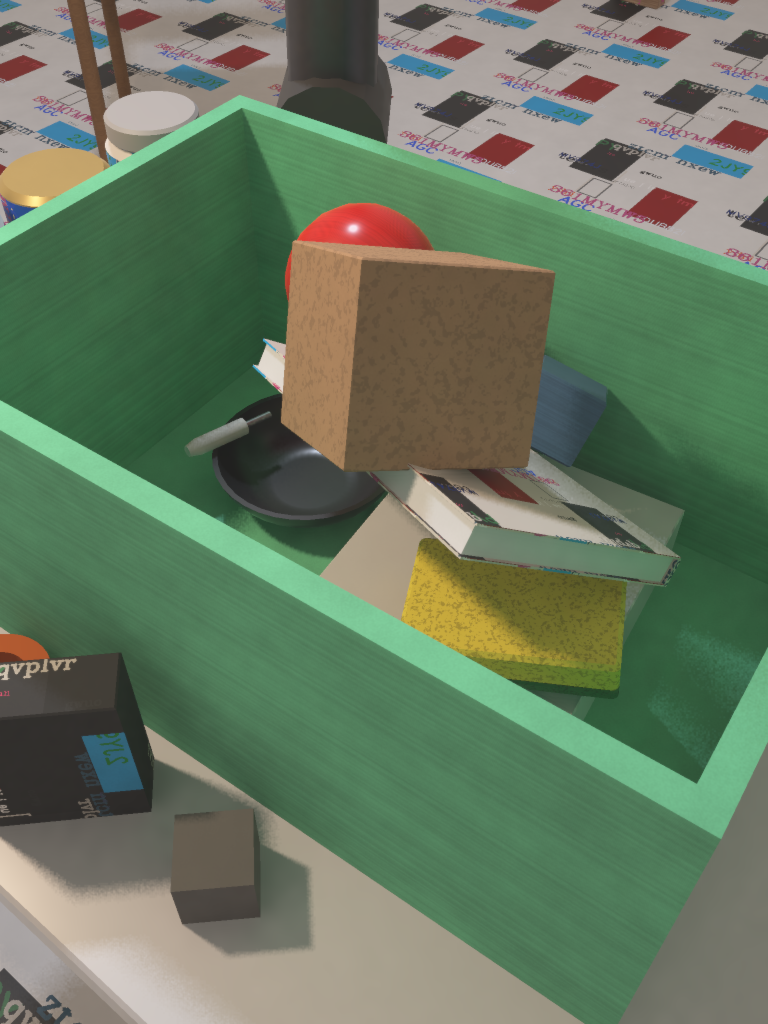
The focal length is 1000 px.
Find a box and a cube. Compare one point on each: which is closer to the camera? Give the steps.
Box: at (413, 356), depth ≈ 36.0 cm
Cube: at (565, 411), depth ≈ 48.4 cm
Depths: 36.0 < 48.4
Answer: box
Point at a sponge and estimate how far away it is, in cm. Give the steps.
Location: (521, 620)
Edges: (406, 597), (621, 645)
Size in the image = √((621 - 406)² + (645 - 597)²) = 220 px
Physical size ≈ 9.4 cm
Depth = focal length × physical size / size in the image = 1000 × 9.4 / 220 = 42.7 cm
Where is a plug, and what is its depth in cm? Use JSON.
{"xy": [223, 435], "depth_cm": 55.4}
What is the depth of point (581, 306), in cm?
49.2
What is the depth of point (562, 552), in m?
0.376
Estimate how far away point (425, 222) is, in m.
0.516
